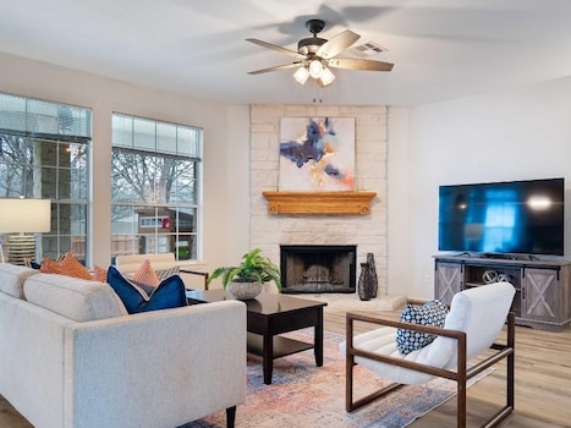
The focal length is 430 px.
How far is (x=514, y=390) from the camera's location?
107 inches

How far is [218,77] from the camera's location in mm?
5295

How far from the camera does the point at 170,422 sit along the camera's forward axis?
2.11 m

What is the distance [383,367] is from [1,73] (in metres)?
4.67

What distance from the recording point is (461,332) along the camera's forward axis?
210 centimetres

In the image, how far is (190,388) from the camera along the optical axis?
7.12 feet

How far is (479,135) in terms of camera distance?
5633 mm

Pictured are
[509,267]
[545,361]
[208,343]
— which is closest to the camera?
[208,343]

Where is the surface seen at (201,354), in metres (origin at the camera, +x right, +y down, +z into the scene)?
(-0.42, 0.70, 2.21)

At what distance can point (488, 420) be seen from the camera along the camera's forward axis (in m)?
2.43

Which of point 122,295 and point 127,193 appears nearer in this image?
point 122,295

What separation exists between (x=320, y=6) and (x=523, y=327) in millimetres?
3983

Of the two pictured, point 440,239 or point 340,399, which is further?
point 440,239

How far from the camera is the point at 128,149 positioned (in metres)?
5.69

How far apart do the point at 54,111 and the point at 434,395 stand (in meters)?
4.80

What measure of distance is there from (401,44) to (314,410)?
3327 mm

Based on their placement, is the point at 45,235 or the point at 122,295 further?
the point at 45,235

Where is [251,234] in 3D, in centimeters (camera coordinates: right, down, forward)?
(-49, 30, 644)

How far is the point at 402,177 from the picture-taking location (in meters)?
6.37

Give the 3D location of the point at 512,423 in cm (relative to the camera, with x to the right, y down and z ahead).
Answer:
(132, 122, 238)

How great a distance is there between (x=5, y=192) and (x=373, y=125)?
4.58m

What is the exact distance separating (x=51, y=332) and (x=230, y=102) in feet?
16.0

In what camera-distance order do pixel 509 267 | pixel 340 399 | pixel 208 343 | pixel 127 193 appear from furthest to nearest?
pixel 127 193 → pixel 509 267 → pixel 340 399 → pixel 208 343
